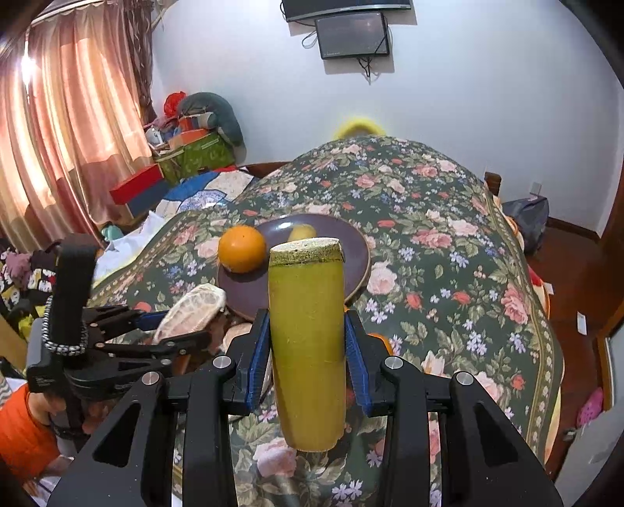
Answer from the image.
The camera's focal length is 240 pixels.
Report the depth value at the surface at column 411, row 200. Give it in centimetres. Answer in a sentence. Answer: Relative to the camera, the surface at column 411, row 200 sits at a depth of 42.2 centimetres.
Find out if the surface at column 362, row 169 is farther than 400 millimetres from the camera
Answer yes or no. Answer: yes
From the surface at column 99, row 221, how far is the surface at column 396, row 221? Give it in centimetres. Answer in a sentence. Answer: Taking depth into account, the surface at column 99, row 221 and the surface at column 396, row 221 are 186.8 centimetres apart.
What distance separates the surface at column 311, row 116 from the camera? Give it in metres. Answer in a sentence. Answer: The distance from the camera to the surface at column 311, row 116 is 1.366 metres.
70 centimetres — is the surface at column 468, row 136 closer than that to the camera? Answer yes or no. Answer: no
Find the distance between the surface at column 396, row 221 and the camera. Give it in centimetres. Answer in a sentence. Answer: The distance from the camera to the surface at column 396, row 221 is 36.7 centimetres.
